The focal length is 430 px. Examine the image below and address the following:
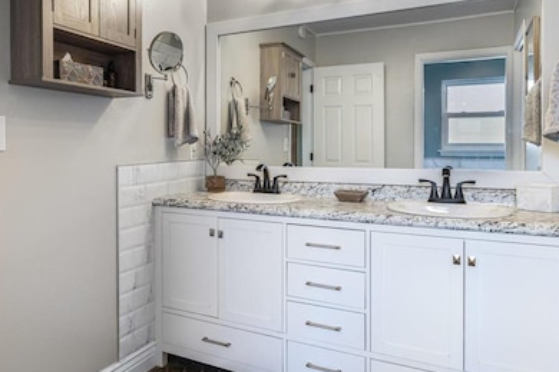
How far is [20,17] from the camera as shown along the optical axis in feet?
4.53

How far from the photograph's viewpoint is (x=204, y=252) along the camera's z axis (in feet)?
7.25

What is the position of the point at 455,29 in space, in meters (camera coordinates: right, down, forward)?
(0.87, -0.80, 2.32)

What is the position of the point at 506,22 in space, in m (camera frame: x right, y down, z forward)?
(1.08, -0.80, 2.26)

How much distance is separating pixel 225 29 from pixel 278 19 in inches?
14.0

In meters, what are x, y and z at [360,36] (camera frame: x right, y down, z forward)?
(0.44, -0.84, 2.47)

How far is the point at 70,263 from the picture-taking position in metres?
1.79

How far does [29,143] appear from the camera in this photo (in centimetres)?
154

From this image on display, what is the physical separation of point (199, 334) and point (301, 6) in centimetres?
193

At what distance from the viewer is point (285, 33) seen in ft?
8.50

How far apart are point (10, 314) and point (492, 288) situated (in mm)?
1811

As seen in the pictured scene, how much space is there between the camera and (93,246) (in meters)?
1.92

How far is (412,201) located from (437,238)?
0.55 m

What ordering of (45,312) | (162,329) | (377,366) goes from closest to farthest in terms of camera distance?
(45,312) < (377,366) < (162,329)

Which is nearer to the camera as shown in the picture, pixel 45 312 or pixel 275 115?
pixel 45 312

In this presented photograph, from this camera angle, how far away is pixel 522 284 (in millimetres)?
1766

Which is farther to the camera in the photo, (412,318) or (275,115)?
(275,115)

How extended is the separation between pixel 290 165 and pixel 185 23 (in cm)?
108

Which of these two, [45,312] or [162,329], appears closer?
[45,312]

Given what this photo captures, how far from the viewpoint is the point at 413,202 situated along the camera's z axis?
7.57 feet

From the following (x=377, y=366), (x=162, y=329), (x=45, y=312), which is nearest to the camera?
(x=45, y=312)

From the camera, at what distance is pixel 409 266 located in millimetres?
1894

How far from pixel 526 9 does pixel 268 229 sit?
63.0 inches
